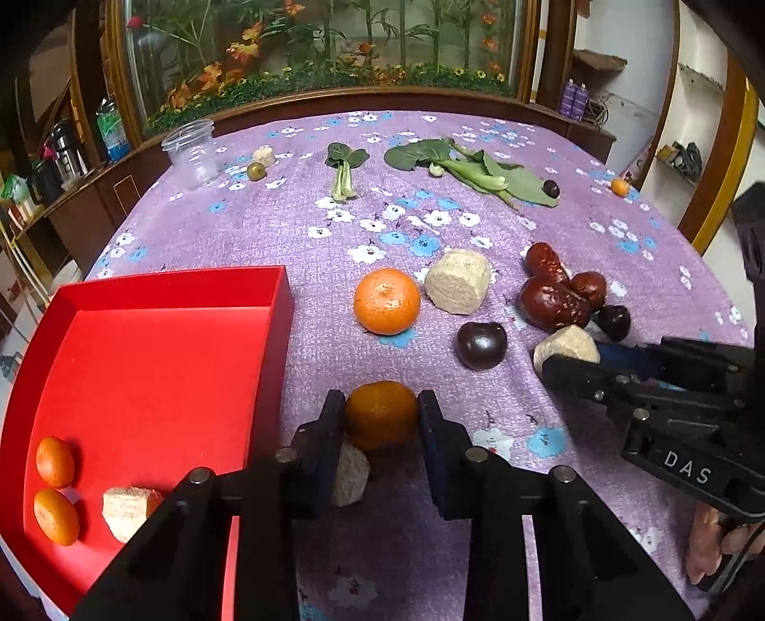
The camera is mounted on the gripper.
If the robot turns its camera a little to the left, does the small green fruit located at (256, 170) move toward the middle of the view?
yes

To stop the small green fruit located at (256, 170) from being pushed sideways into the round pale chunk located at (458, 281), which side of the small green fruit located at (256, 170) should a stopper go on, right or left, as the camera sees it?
right

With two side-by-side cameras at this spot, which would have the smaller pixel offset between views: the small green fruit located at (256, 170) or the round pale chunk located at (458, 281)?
the small green fruit

